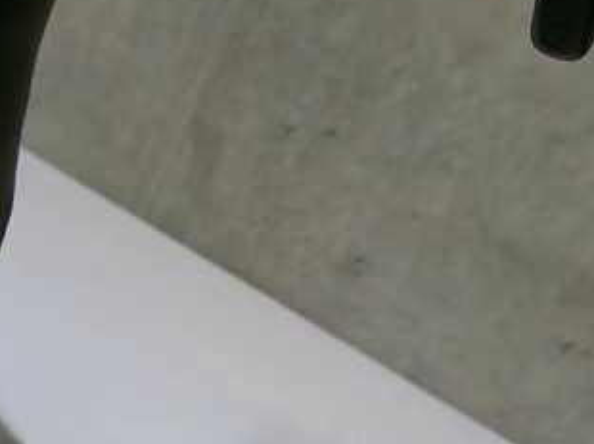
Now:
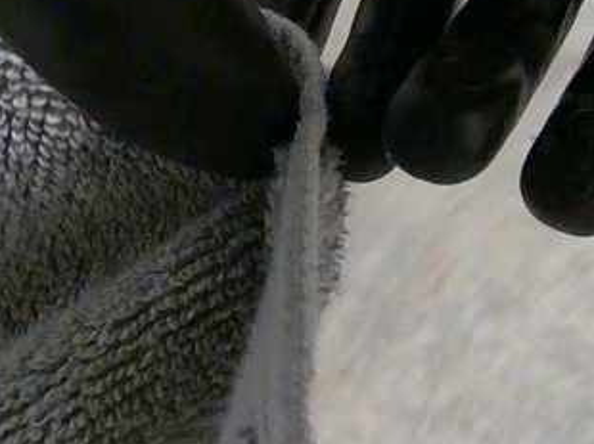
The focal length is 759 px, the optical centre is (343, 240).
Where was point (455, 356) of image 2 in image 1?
[432, 105]
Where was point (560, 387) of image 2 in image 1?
[529, 121]
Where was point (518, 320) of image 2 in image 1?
[489, 65]
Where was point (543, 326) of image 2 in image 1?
[512, 68]
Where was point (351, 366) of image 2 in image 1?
[336, 126]
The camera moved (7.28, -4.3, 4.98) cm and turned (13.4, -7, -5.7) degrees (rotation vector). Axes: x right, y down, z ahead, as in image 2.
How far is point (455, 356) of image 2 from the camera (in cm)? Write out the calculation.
Match in image 1: (432, 105)
Lens distortion: small
Without the rotation = (432, 105) rotated by (-13.4, 7, 5.7) degrees = (531, 297)
Shift in x = 531 - 455 = 76 px
Pixels from centre = 531 - 343 = 188 px
Depth = (focal length * move right - pixels from centre * move ahead) / shift = (759 * 7.28 - 188 * 4.98) / 76 = (5525.52 - 936.24) / 76 = 4589.28 / 76 = 60.4 cm
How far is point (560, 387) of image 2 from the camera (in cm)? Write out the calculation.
Match in image 1: (529, 121)
Lens distortion: small
Without the rotation = (529, 121) rotated by (-13.4, 7, 5.7) degrees = (632, 323)
Shift in x = 632 - 560 = 72 px
Pixels from centre = 632 - 343 = 289 px
Depth = (focal length * move right - pixels from centre * move ahead) / shift = (759 * 7.28 - 289 * 4.98) / 72 = (5525.52 - 1439.22) / 72 = 4086.3 / 72 = 56.8 cm
